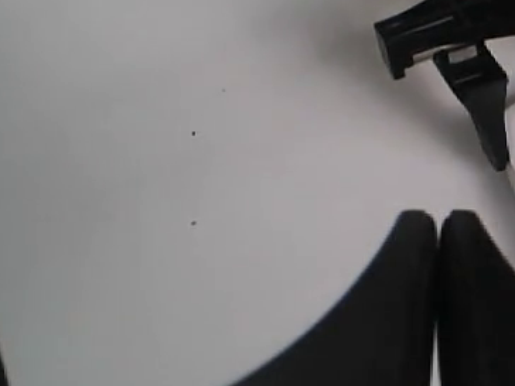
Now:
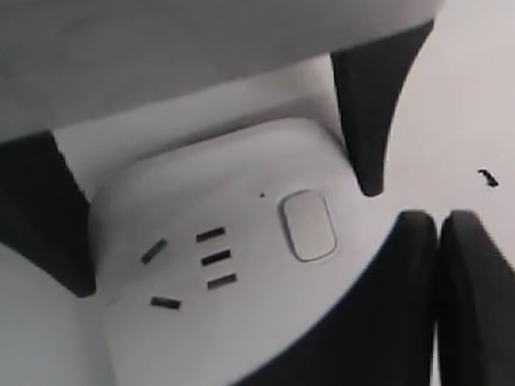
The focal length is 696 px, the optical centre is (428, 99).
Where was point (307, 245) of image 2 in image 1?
out of view
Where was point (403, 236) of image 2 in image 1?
on the gripper
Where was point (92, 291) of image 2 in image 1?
[504, 168]
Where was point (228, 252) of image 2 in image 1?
out of view
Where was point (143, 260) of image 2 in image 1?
out of view
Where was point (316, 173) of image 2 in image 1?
out of view
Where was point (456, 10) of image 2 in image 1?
out of view
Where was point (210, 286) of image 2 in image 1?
out of view
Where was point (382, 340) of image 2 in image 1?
on the gripper
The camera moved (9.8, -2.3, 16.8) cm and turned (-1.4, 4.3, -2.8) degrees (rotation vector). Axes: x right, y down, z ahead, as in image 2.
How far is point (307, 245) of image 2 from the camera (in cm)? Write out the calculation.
Same point in image 1: out of view, so can't triangulate
Depth by eye ~ 18.5 cm
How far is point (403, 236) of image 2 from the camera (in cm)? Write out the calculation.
Same point in image 1: it moves with the camera, so can't triangulate
Depth by eye ~ 10.4 cm
